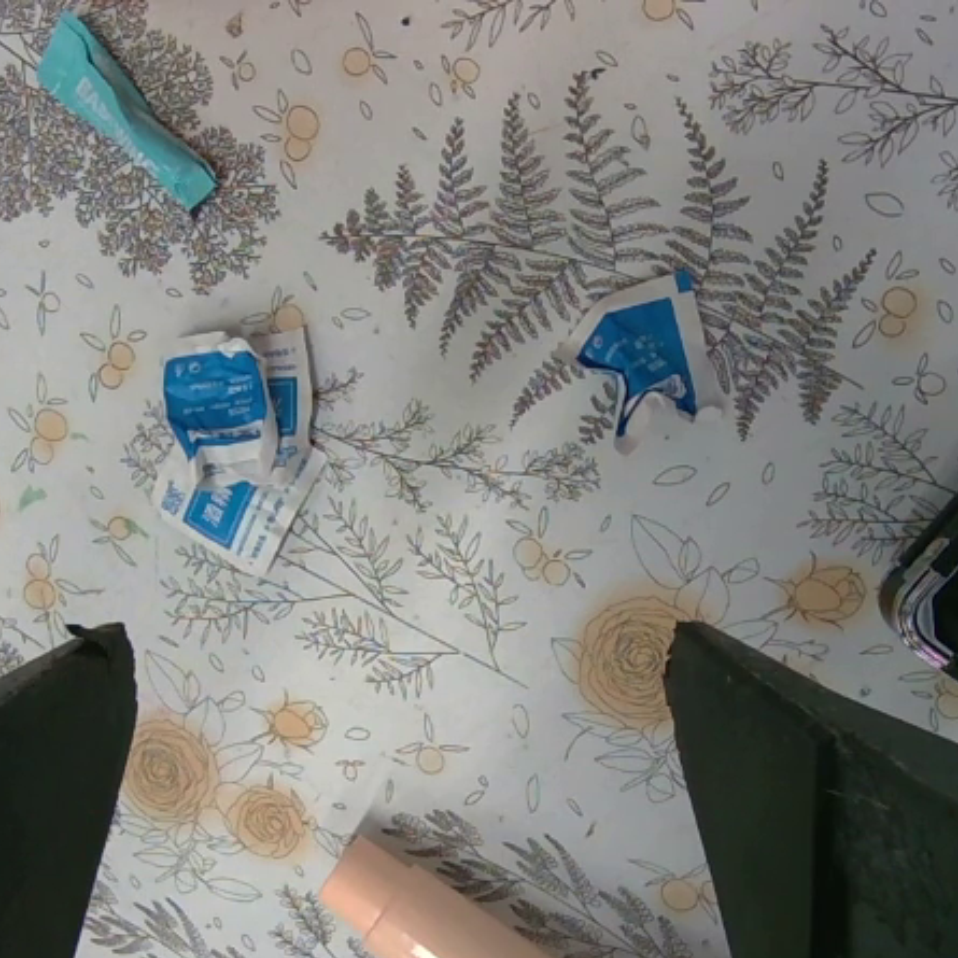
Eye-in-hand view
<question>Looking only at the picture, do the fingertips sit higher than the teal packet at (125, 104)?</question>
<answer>no</answer>
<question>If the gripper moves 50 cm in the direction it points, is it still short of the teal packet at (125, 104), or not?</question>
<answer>no</answer>
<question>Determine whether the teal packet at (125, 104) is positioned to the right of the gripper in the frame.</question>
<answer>no</answer>
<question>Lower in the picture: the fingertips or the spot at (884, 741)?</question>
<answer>the spot at (884, 741)</answer>
